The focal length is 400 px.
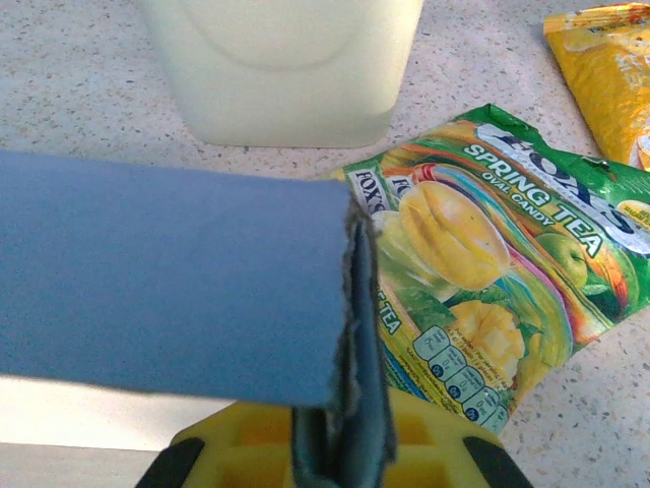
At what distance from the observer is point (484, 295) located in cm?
14.1

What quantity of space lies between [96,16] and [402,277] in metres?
0.279

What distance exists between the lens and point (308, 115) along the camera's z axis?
0.198m

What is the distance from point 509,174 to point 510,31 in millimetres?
169

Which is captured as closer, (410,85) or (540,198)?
(540,198)

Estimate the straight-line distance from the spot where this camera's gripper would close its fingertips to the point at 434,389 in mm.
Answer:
56

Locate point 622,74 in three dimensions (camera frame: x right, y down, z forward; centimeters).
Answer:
(17.0, -10.0, 22.6)

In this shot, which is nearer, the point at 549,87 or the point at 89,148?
the point at 89,148

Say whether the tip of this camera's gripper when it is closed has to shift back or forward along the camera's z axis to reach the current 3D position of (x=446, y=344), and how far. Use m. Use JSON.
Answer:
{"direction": "forward", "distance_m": 0.045}

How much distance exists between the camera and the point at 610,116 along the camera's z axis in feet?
0.724

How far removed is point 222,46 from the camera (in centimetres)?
16.5

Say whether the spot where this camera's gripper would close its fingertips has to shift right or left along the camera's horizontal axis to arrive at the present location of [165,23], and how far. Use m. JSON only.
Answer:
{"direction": "left", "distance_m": 0.067}

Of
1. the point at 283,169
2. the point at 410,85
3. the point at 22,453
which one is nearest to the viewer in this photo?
the point at 22,453

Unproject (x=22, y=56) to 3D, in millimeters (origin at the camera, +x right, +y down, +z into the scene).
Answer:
(-191, -121, 248)

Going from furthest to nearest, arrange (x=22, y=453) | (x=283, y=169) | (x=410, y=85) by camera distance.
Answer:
1. (x=410, y=85)
2. (x=283, y=169)
3. (x=22, y=453)

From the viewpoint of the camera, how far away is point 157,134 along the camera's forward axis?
0.220m

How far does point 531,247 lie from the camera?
0.494 feet

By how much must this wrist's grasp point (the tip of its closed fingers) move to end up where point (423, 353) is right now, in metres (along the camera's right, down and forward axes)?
(0.032, 0.002, 0.045)

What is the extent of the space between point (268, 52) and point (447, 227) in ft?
0.340

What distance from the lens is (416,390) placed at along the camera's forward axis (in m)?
0.138

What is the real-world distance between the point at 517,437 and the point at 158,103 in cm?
24.7

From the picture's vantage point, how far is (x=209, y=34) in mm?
160

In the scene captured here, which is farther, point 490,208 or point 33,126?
point 33,126

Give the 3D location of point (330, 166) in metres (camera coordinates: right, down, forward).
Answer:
(0.002, -0.044, 0.214)

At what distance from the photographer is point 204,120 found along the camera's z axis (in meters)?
0.204

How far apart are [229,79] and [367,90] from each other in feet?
0.211

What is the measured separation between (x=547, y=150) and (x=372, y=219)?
0.117 meters
